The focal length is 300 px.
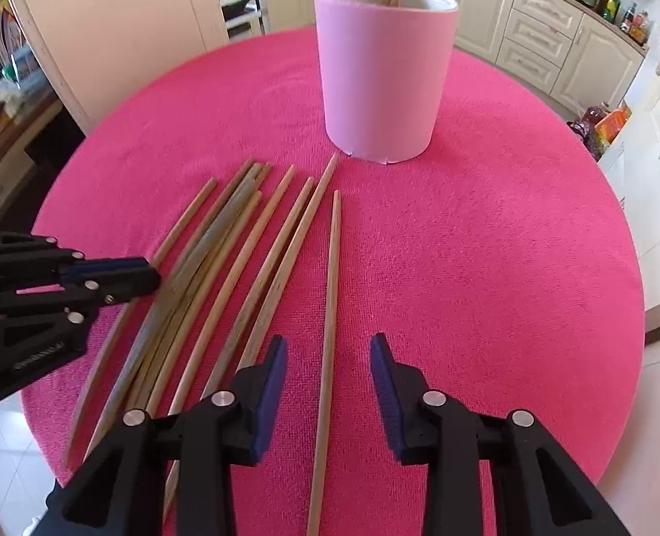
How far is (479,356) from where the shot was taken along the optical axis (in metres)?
0.141

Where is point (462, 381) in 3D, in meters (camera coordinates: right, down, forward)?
(0.068, 0.058, 0.136)

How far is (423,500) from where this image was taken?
111mm

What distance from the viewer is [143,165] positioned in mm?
212

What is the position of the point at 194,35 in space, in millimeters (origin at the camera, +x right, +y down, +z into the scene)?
(-223, -384, 349)

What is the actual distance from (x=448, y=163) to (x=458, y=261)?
78 mm

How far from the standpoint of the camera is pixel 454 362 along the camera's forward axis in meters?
0.140

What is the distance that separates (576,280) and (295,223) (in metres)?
0.193

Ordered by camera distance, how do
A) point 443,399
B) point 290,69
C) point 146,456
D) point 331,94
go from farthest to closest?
point 290,69
point 331,94
point 443,399
point 146,456

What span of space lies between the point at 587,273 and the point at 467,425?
17.5cm

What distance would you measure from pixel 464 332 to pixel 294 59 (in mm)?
308

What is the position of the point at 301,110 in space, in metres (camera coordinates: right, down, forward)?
(-0.024, -0.130, 0.225)

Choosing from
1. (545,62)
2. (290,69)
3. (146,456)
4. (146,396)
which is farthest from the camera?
(545,62)

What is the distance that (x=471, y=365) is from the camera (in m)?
0.139

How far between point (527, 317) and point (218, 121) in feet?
0.901

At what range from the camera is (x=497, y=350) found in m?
0.141

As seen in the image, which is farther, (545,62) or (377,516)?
(545,62)

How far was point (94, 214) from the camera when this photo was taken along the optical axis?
0.634ft

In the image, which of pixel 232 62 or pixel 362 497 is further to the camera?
pixel 232 62

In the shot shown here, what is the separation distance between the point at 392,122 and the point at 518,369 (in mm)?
161

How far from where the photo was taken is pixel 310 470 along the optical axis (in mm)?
122

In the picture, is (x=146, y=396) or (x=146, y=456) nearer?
(x=146, y=456)

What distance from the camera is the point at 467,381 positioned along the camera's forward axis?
0.445ft
